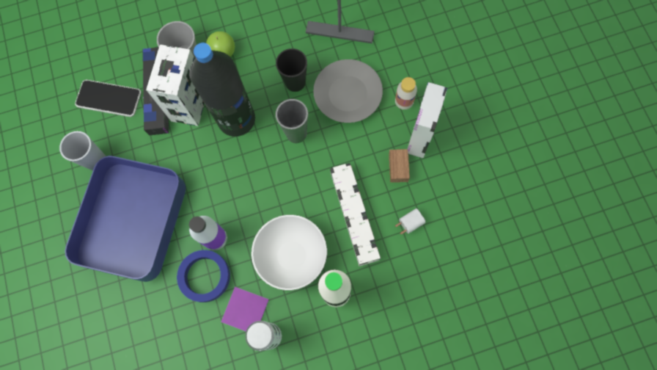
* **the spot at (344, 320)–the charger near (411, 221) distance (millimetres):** 249
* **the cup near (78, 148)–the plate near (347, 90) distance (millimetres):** 608
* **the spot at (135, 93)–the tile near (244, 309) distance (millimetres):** 560
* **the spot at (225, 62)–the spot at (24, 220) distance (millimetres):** 601
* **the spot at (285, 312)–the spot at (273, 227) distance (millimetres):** 176
